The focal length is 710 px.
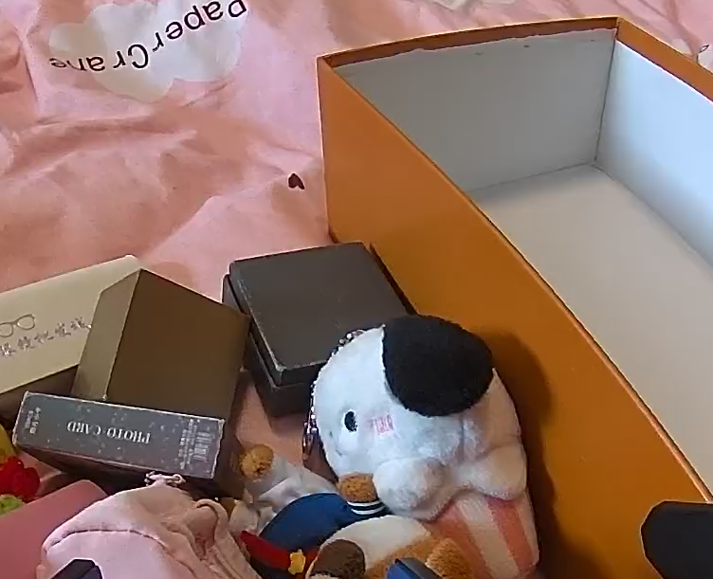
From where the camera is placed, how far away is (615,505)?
0.681ft

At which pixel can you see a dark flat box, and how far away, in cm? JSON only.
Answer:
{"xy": [309, 322], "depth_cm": 31.8}

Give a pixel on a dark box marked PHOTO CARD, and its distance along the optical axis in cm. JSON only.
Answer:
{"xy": [129, 436], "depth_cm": 25.7}

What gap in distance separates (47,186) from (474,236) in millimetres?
273

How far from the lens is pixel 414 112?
412 millimetres

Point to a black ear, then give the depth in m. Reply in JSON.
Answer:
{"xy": [438, 363], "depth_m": 0.233}

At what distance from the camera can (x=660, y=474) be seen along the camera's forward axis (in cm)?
18.6

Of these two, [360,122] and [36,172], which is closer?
[360,122]

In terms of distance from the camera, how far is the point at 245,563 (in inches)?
9.12

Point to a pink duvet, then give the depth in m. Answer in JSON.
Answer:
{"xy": [53, 104], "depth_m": 0.493}

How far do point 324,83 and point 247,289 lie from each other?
0.395 ft

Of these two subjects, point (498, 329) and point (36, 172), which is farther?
point (36, 172)

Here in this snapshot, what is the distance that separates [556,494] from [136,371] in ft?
0.55

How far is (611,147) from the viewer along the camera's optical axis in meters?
0.48

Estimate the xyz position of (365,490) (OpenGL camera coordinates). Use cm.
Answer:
(0.4, -6.8, -23.7)

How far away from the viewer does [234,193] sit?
44.0cm

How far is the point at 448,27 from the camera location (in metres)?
0.61

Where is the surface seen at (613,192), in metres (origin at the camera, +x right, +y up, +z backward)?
(0.180, 0.072, -0.473)

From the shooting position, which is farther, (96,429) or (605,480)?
(96,429)

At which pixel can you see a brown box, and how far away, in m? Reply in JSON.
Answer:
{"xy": [167, 341], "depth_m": 0.285}

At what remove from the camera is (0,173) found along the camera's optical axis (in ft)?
1.38

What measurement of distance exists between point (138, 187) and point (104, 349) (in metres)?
0.17
